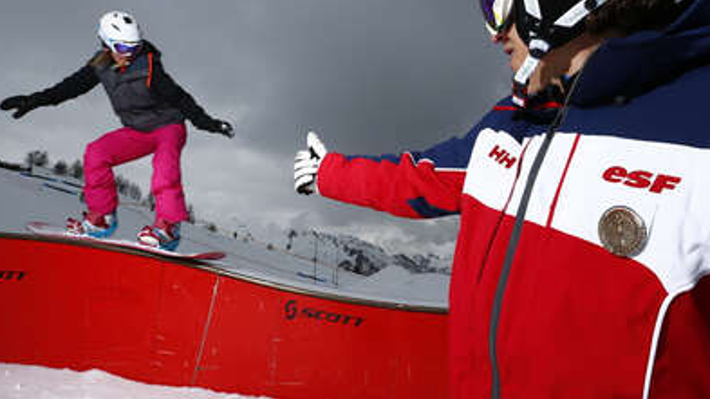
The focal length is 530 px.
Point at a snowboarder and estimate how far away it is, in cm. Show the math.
Pixel: (138, 132)
Opposite edges: (111, 11), (150, 244)
Size in the image = √((150 − 111)² + (244 − 11)²) = 236 px
Actual size ≈ 132.4 cm
Distance = focal length × actual size / size in the image = 530 × 132.4 / 236 = 297.3 cm
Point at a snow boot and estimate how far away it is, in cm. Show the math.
Pixel: (93, 224)
Opposite edges: (65, 226), (116, 224)
Size in the image = √((116 − 65)² + (226 − 224)²) = 51 px
Actual size ≈ 28.4 cm
Distance = focal length × actual size / size in the image = 530 × 28.4 / 51 = 295.1 cm
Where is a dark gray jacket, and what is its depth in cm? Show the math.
Pixel: (132, 91)
Opposite edges: (31, 94), (217, 123)
Size in the image = √((217 − 31)² + (123 − 94)²) = 188 px
Actual size ≈ 105.6 cm
Distance = focal length × actual size / size in the image = 530 × 105.6 / 188 = 297.7 cm
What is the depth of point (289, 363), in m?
2.70
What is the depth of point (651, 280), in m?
1.01
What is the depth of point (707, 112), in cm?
102.8
